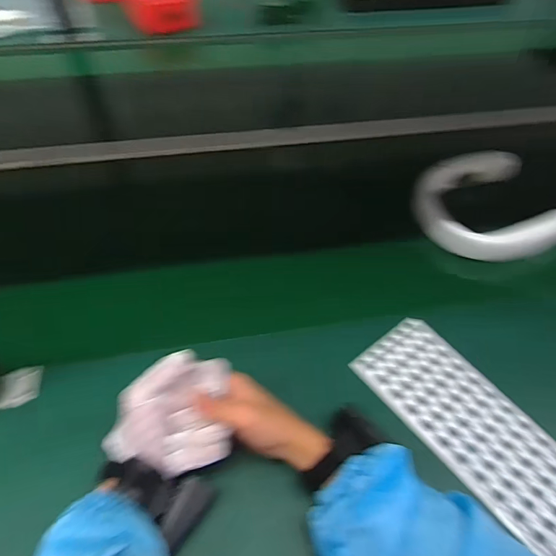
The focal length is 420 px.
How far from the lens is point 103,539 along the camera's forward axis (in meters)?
0.326

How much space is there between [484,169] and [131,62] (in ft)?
2.974

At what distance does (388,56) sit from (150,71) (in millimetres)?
690

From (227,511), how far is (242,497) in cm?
2.0

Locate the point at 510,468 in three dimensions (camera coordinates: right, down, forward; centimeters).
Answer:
(24.6, 20.1, 42.6)

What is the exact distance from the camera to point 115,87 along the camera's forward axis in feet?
3.719

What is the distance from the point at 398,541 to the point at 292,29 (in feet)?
4.166

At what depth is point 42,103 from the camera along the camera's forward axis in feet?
4.293

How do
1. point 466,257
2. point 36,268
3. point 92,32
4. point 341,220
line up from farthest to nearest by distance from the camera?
point 92,32, point 341,220, point 466,257, point 36,268

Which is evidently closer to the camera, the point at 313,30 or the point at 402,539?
the point at 402,539

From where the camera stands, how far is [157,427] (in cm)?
36.9

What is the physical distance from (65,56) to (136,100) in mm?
196

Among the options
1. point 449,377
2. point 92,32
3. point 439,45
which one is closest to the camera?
point 449,377

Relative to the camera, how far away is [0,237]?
1.787 ft

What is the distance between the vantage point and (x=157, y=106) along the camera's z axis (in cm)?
121.8

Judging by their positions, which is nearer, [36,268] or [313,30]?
[36,268]

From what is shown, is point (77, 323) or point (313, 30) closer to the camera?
point (77, 323)

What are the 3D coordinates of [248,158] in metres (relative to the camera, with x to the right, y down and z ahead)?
(-0.066, -0.266, 0.939)

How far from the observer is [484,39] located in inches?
43.83

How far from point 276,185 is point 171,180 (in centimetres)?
24.3

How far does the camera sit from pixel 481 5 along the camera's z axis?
48.71 inches

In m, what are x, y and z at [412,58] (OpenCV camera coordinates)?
(0.397, -0.643, 1.231)

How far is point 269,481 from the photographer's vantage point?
0.415m
